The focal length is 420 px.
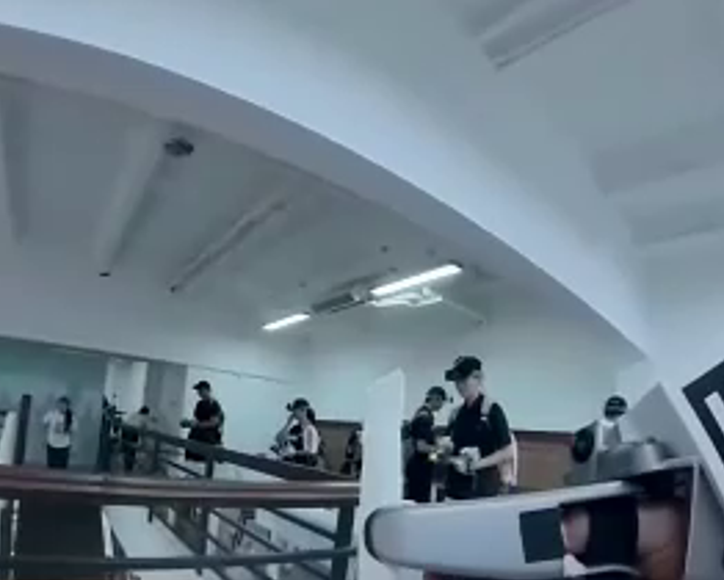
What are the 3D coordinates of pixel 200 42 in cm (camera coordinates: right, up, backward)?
(-47.6, 84.5, -128.5)

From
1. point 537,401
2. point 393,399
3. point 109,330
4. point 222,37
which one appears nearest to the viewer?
point 393,399

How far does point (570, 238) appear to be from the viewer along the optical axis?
2910mm

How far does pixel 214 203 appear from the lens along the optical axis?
182.01 inches

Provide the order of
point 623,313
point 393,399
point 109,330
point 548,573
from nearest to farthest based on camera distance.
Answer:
point 548,573
point 393,399
point 623,313
point 109,330

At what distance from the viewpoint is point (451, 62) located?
7.890ft

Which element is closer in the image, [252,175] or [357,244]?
[252,175]

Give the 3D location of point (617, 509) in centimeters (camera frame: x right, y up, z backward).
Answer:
(10.3, -7.6, -14.2)

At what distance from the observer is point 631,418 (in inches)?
7.47

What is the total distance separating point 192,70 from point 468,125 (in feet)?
5.013

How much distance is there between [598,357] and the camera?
458.0 centimetres

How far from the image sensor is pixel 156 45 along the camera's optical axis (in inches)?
45.94

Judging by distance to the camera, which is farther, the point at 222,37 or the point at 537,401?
the point at 537,401

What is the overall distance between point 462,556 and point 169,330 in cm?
657.5

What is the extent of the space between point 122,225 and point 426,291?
3.717 m

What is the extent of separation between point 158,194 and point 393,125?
3492 mm

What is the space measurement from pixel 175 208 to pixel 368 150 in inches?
147.39

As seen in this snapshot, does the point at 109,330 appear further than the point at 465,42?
Yes

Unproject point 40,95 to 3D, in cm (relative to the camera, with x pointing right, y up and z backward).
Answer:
(-261.0, 190.1, -295.3)

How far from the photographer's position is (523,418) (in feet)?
16.145

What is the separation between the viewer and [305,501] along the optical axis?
1.180 metres

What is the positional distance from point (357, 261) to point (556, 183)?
3110 millimetres

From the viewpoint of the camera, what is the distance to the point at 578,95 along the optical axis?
119.27 inches
